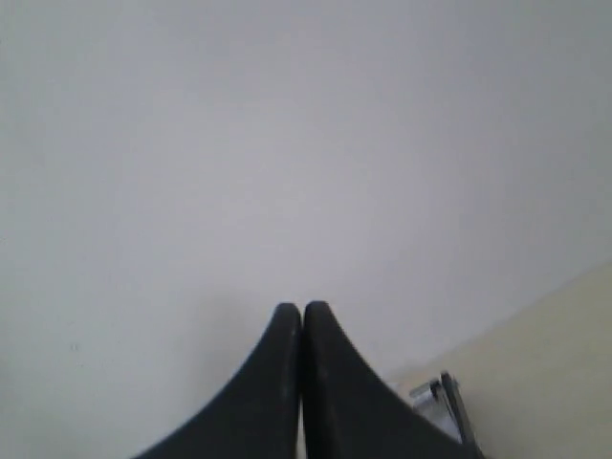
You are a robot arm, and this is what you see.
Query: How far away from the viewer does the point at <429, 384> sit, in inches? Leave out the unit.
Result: 21.6
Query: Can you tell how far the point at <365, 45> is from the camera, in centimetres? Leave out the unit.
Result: 60.0
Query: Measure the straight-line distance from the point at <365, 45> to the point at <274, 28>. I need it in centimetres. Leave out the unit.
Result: 11.8
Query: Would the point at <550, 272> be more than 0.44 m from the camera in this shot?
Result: yes
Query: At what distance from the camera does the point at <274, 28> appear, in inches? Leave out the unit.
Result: 23.9
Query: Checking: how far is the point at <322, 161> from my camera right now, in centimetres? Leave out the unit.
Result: 63.7
